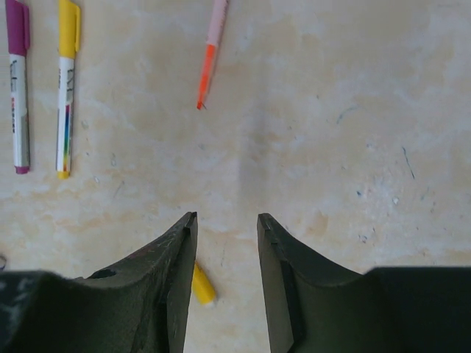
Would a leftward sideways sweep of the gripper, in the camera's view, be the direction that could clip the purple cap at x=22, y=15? yes
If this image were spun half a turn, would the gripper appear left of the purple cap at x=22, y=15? yes
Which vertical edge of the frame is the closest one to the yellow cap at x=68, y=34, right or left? left
